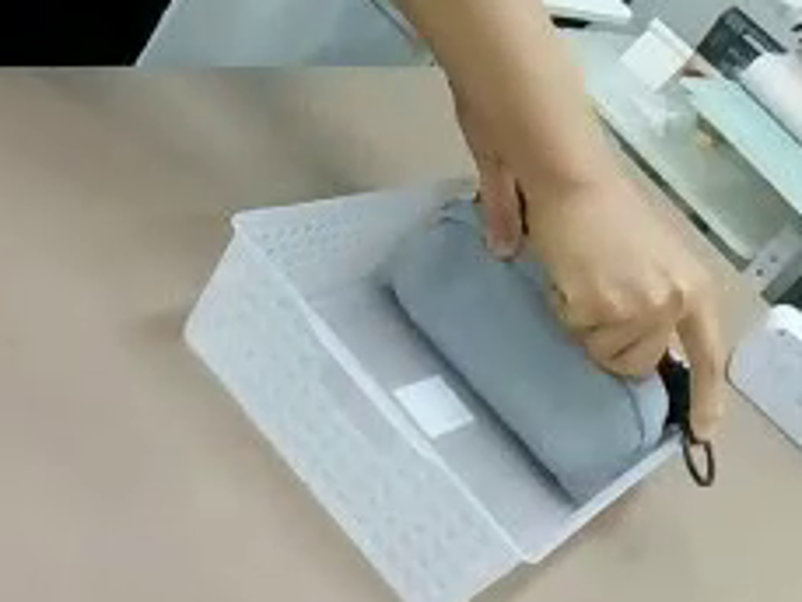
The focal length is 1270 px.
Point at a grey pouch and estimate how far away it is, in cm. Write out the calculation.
Location: (506, 369)
Edge pixels: (421, 228), (649, 456)
Apparent size = √((649 - 421)² + (456 - 228)²) = 322 px
Physical size ≈ 18.9 cm
Distance from the camera = focal length · physical size / apparent size = 1270 · 18.9 / 322 = 74.5 cm
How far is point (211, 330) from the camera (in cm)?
61.7
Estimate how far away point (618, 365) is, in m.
0.682
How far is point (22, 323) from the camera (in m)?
0.567
